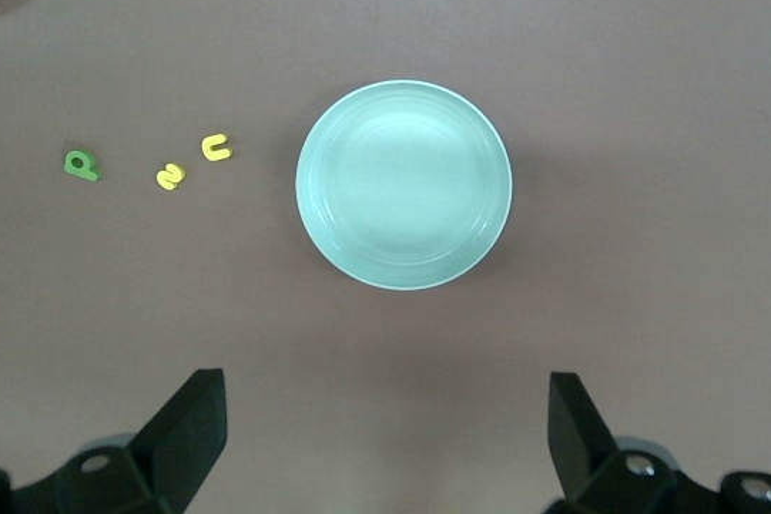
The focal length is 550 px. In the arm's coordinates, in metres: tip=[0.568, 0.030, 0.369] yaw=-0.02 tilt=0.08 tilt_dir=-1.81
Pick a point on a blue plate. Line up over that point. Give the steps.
Blue plate: pixel (405, 170)
Where the gripper would land: (420, 175)
Gap right in the image ≈ -0.014 m
Gap up in the image ≈ 0.006 m
Image right, in the arm's axes = (cos(yaw), sin(yaw)) = (cos(-0.02), sin(-0.02)) = (1.000, -0.020)
Image up, in the arm's axes = (-sin(yaw), cos(yaw)) = (0.020, 1.000)
Move = gap right × image right + gap up × image up = -0.014 × (1.000, -0.020) + 0.006 × (0.020, 1.000) = (-0.014, 0.006) m
Target = tip + move = (0.568, 0.030) + (-0.014, 0.006) = (0.554, 0.036) m
Distance to move = √((-0.014)² + 0.006²) = 0.015 m
Lined up already (within 0.02 m)? 0.015 < 0.02, so yes
